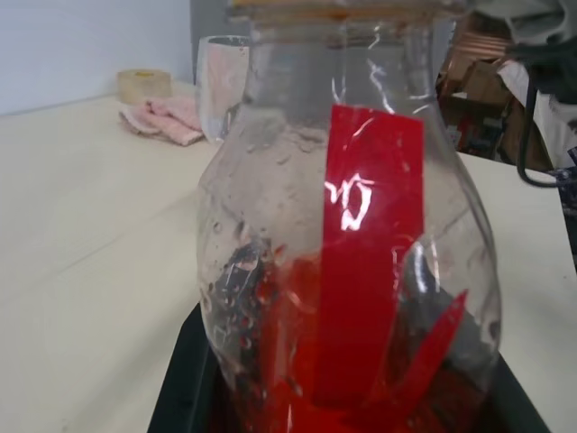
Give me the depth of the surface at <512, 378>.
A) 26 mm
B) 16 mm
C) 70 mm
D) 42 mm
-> C)
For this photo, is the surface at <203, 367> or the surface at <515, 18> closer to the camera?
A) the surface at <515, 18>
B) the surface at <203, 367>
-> B)
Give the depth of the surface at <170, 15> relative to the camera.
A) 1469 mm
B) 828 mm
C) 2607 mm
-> B)
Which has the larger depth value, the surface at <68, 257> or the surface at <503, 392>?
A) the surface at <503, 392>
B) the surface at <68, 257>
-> B)
